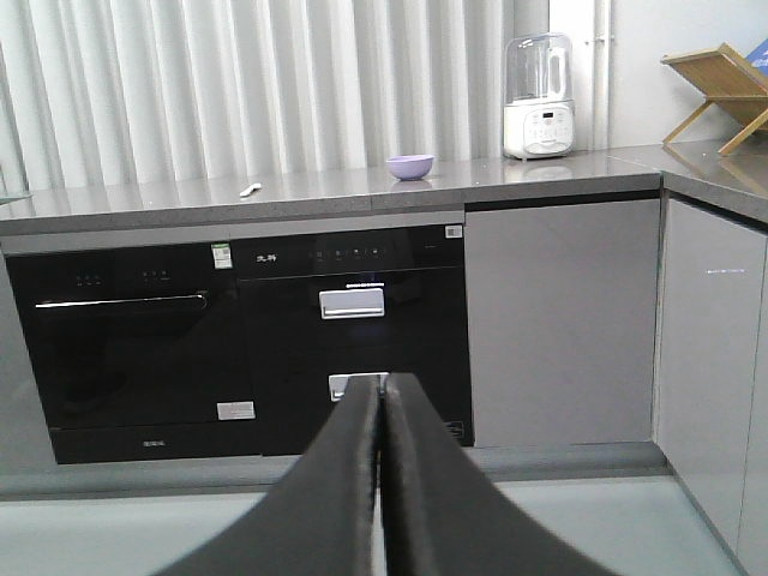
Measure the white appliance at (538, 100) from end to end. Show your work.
Real size ~ 35.7 cm
Opposite edges: (538, 35), (538, 156)
Apparent size = 156 - 35 = 121 px
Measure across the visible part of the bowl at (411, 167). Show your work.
Real size ~ 11.1 cm
Opposite edges: (388, 167), (430, 167)
Apparent size = 430 - 388 = 42 px
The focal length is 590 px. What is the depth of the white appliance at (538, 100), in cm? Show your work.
Distance from the camera = focal length * real size / apparent size = 590 * 35.7 / 121 = 174.1 cm
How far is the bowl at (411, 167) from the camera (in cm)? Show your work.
Distance from the camera = focal length * real size / apparent size = 590 * 11.1 / 42 = 155.9 cm
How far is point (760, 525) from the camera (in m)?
1.122
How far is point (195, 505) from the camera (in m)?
1.640
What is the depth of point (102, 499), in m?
1.704
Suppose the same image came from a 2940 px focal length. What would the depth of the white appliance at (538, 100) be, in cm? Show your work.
Distance from the camera = focal length * real size / apparent size = 2940 * 35.7 / 121 = 867.4 cm
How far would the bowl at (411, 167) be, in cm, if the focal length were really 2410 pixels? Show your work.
Distance from the camera = focal length * real size / apparent size = 2410 * 11.1 / 42 = 636.9 cm
